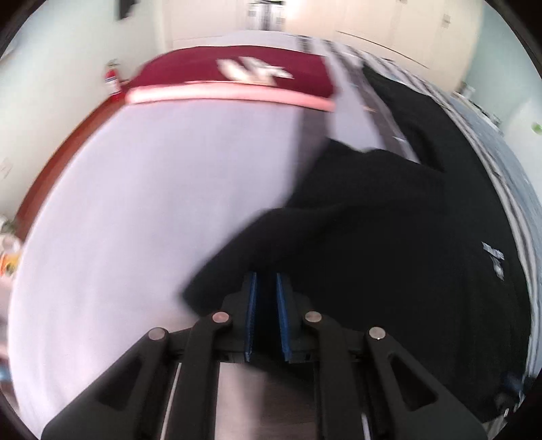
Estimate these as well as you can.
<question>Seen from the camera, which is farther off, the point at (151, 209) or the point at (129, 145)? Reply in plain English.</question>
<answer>The point at (129, 145) is more distant.</answer>
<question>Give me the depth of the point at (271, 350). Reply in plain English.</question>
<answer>92mm.</answer>
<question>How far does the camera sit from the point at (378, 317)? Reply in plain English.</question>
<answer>That's 103mm.</answer>
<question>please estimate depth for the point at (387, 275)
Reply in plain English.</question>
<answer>About 115mm.</answer>
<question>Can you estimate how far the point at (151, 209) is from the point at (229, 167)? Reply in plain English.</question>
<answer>Best guess: 68mm.</answer>
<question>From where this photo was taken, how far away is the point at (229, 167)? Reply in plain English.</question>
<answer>157mm or so.</answer>
